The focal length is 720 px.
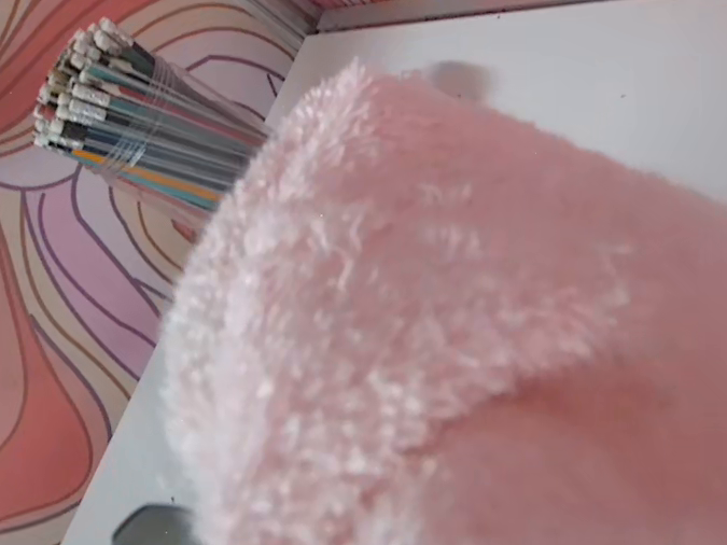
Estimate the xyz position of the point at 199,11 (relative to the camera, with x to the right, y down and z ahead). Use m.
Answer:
(-0.157, -0.236, 0.670)

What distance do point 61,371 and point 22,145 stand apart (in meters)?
0.191

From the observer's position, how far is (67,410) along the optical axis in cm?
68.7

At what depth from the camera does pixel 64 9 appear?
0.609 m

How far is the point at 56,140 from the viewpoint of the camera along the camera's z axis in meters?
0.430

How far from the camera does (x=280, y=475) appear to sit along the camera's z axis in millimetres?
71

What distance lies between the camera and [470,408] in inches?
2.59

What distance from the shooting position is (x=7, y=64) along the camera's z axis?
23.44 inches

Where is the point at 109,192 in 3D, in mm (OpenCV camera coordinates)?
(-232, -73, 666)

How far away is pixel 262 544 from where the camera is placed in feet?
0.232

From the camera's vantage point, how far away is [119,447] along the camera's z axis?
621mm

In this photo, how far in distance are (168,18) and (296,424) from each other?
0.656 m

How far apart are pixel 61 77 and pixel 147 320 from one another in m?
0.313

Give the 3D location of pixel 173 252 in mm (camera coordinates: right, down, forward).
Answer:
(-183, -23, 710)

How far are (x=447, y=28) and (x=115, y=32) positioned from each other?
0.223 m

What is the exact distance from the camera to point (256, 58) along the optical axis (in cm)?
71.0
